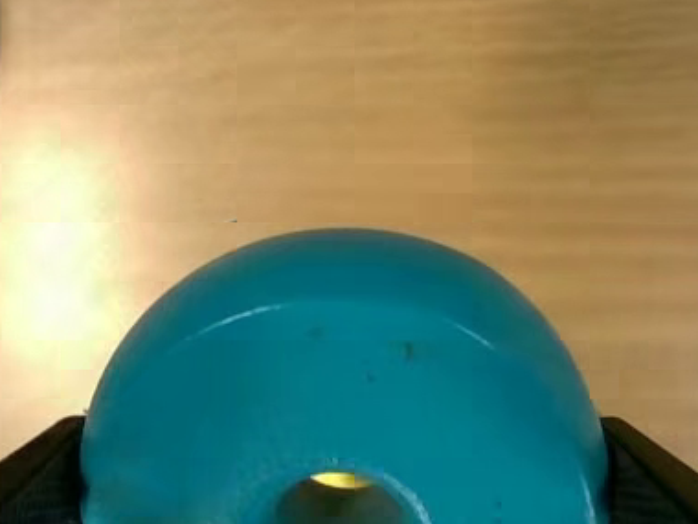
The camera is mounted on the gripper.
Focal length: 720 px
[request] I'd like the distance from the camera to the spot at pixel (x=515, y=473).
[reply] 81 millimetres
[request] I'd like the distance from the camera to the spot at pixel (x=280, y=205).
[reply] 228 millimetres
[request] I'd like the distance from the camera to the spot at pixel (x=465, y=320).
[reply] 78 millimetres
